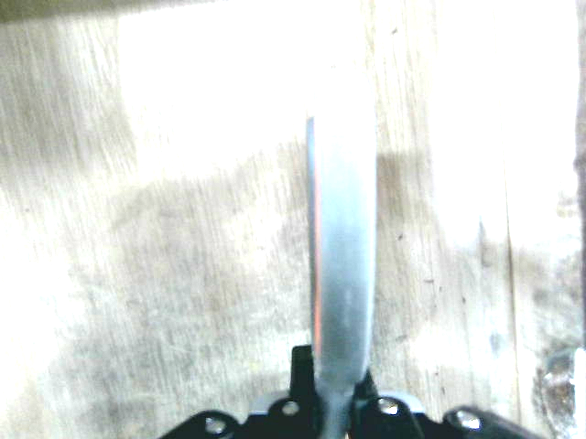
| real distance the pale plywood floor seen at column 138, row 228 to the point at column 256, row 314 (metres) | 0.05 |
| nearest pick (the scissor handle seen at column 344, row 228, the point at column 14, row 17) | scissor handle seen at column 344, row 228 |
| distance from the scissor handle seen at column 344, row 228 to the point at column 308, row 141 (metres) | 0.06 |
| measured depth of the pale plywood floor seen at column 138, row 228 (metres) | 0.15 |
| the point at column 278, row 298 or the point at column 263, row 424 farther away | point at column 278, row 298 |
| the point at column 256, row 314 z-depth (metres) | 0.16 |
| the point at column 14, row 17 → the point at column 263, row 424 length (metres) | 0.15 |
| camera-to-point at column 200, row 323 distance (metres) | 0.16 |
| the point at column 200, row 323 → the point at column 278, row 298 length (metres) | 0.03 |
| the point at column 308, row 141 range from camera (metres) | 0.14 |
